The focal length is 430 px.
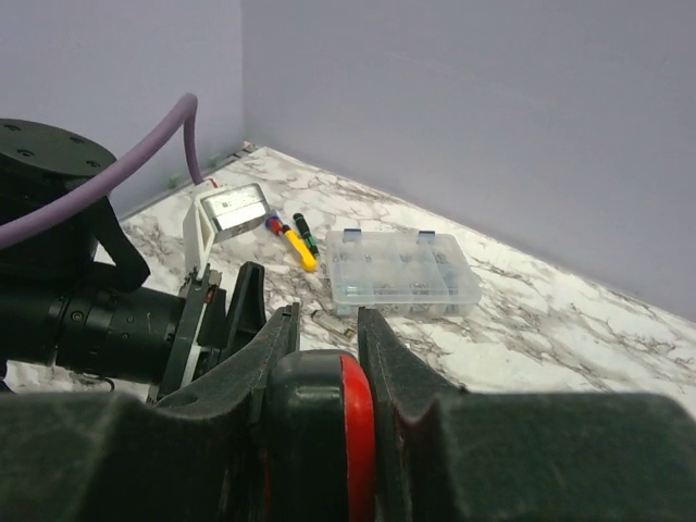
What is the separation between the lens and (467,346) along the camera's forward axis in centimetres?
55.4

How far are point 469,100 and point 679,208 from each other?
0.335 metres

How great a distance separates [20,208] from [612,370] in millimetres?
638

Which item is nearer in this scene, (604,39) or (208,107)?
(604,39)

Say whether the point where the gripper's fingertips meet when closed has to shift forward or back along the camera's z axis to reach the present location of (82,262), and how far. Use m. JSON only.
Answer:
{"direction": "forward", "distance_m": 0.074}

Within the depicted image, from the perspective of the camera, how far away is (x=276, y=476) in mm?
78

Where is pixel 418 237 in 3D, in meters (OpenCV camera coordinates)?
(0.102, -0.040, 0.651)

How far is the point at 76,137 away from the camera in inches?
8.53

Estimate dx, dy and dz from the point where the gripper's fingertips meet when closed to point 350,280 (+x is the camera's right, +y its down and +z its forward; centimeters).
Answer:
(0.5, 0.1, 41.2)

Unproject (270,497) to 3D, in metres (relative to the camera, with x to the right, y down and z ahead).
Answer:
(-0.015, 0.044, 0.080)

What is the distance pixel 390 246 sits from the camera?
645 millimetres

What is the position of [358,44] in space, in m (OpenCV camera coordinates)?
(0.011, -0.359, 0.690)

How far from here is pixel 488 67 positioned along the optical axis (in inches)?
24.22

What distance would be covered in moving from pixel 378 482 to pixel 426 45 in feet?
2.235

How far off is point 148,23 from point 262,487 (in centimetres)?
72.0

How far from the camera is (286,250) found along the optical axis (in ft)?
2.112

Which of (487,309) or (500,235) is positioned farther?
(500,235)

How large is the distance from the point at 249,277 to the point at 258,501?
0.171 m

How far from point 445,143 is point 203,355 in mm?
589

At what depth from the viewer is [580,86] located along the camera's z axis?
0.572 meters

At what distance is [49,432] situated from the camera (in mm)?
32

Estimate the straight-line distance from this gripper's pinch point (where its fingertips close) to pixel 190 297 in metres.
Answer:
0.128

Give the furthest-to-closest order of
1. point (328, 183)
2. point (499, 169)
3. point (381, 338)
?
point (328, 183)
point (499, 169)
point (381, 338)

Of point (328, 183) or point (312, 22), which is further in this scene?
point (328, 183)

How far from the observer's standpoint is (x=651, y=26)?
503 millimetres

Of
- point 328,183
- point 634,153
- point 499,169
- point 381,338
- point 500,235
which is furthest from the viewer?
point 328,183

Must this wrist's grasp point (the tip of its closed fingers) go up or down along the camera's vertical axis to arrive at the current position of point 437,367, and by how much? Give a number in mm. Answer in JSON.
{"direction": "down", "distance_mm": 106}
